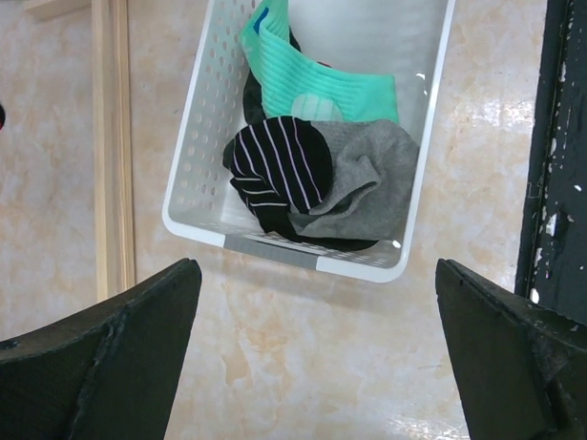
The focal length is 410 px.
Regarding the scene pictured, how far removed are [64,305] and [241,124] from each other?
0.987 feet

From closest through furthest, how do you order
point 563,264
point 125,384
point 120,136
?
point 125,384
point 563,264
point 120,136

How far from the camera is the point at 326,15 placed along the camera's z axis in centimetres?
40.9

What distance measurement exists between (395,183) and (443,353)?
0.16 m

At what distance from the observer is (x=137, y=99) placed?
484 millimetres

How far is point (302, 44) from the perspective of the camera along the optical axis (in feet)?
1.36

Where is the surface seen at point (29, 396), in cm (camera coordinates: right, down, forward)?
(-4.0, 2.7, 6.4)

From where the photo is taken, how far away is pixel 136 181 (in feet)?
1.55

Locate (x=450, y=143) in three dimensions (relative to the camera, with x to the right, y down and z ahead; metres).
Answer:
(0.141, -0.068, 0.360)

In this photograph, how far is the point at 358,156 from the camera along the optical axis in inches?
12.47

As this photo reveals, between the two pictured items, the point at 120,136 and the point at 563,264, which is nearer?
the point at 563,264

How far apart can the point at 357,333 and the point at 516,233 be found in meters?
0.16

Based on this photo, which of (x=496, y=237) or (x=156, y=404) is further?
(x=496, y=237)

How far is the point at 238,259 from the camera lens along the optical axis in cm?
42.3

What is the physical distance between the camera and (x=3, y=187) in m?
0.55

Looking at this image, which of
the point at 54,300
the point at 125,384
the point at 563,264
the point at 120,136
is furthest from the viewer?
the point at 54,300

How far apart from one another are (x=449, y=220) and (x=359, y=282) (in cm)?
9.8

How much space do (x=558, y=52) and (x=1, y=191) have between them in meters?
0.65

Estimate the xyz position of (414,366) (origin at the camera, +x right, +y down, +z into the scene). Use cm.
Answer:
(10.6, 12.9, 35.6)

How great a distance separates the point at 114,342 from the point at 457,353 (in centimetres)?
9.6

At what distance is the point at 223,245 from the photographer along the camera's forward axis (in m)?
0.33

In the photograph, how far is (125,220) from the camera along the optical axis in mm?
457

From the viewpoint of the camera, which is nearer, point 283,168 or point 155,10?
point 283,168
